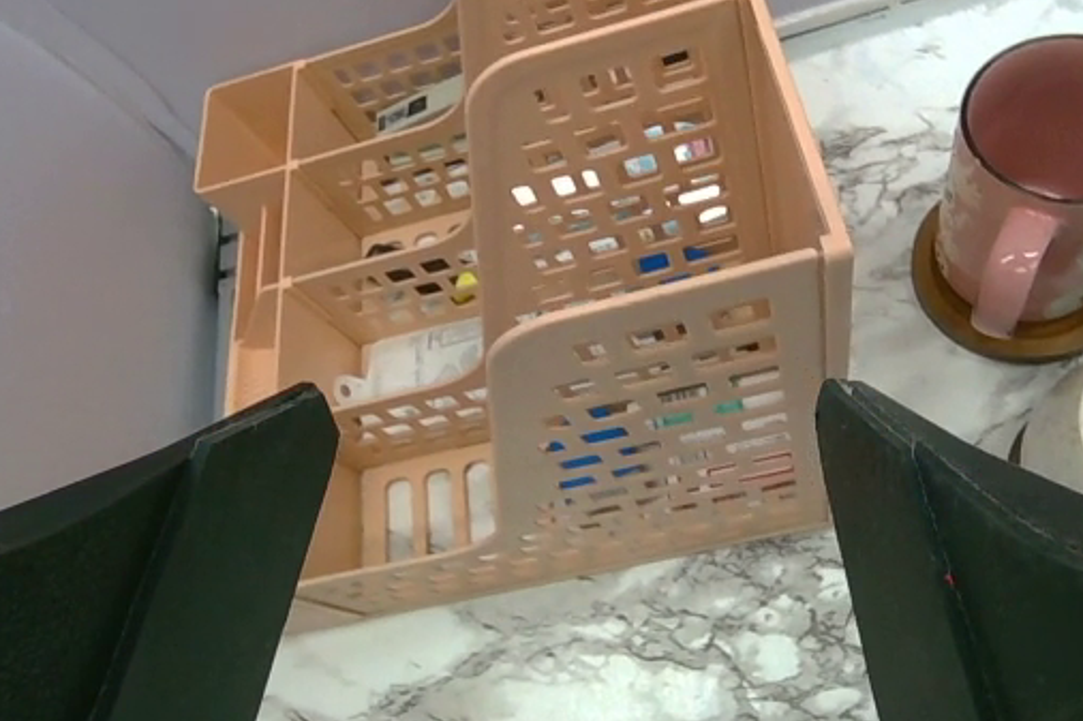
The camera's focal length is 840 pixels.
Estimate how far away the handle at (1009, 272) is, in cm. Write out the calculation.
Actual size ≈ 5.3 cm
Opposite edges: (984, 331), (1037, 210)
Size in pixels = √((1037 − 984)² + (331 − 210)²) = 132 px
Depth = focal length × actual size ÷ size in pixels = 840 × 5.3 ÷ 132 = 33.7 cm
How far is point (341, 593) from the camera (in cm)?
39.8
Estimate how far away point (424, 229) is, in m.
0.553
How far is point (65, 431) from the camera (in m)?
0.431
